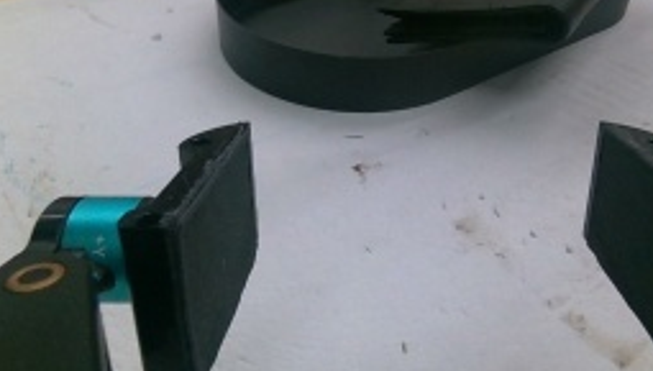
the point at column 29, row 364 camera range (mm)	58
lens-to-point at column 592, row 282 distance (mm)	191
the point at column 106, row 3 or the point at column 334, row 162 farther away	point at column 106, row 3
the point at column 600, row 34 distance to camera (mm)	329
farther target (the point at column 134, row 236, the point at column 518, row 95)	point at column 518, row 95
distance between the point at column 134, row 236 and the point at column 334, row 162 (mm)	166
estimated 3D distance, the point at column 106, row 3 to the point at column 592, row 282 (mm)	315
